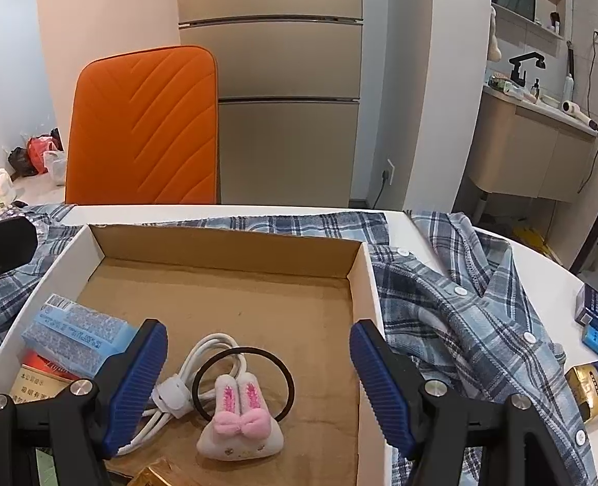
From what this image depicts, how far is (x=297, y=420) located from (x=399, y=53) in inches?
51.62

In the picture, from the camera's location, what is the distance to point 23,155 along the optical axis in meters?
1.89

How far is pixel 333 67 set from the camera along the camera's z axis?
0.80 metres

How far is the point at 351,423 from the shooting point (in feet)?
0.56

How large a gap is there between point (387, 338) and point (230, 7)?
86.7 centimetres

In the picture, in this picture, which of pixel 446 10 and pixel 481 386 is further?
pixel 446 10

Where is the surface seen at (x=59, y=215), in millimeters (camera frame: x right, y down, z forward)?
(-305, -35, 320)

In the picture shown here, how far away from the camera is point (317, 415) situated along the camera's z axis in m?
0.17

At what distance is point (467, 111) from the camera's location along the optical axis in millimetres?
949

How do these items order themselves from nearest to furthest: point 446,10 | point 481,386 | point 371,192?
point 481,386, point 446,10, point 371,192

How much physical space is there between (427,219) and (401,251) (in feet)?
0.23

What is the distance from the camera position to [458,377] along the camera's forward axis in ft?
0.61

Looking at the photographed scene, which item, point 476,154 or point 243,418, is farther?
point 476,154

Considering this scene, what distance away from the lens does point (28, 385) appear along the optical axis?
0.13m

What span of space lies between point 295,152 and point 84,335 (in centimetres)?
88.7

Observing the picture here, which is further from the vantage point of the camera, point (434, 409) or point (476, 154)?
point (476, 154)

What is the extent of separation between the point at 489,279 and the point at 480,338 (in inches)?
3.71

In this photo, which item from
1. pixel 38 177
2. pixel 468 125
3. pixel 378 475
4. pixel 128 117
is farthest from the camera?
pixel 38 177

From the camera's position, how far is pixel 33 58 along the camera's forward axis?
176.8 centimetres

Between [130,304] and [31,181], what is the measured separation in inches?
107.14

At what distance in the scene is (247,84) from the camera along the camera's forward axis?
0.81 meters

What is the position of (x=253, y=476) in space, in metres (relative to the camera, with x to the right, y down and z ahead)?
(-0.021, 0.129, 0.139)

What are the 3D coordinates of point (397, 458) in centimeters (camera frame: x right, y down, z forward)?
(6.4, 12.8, 15.2)
